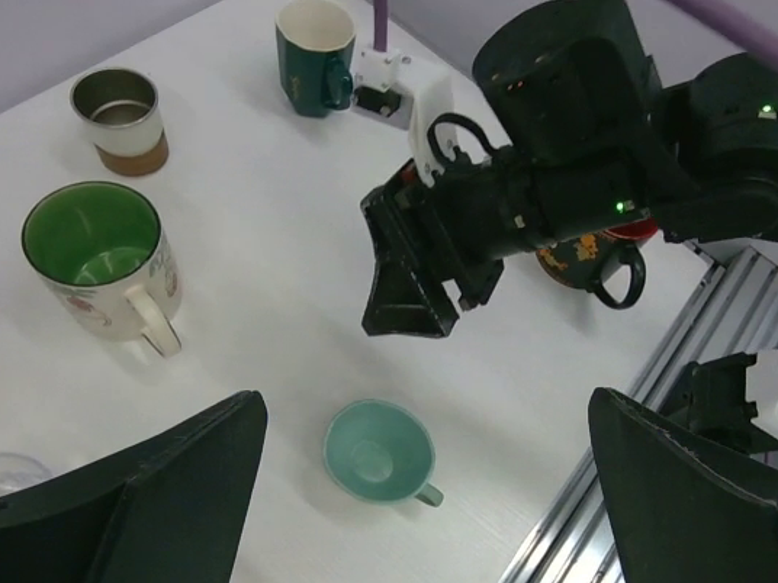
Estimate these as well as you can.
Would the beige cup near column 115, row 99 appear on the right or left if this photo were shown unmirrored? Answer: left
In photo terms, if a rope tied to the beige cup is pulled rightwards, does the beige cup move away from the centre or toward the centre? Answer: toward the centre
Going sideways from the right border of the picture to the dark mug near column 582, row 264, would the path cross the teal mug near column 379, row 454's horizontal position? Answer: no
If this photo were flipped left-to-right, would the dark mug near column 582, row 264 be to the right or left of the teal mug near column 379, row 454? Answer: left
